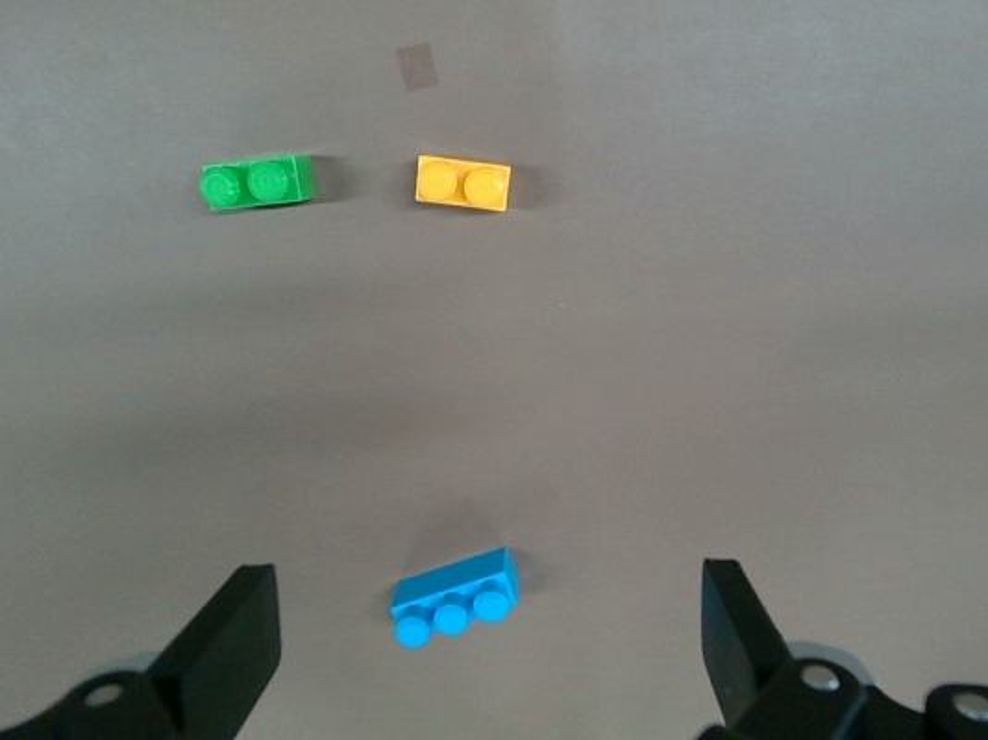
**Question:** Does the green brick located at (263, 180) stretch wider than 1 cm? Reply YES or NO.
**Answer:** YES

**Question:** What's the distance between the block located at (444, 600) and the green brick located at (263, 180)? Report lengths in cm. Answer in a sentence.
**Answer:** Going straight from the block located at (444, 600) to the green brick located at (263, 180) covers 33.6 cm.

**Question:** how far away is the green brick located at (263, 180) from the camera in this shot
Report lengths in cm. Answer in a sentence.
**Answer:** The distance from the camera to the green brick located at (263, 180) is 46.9 cm.

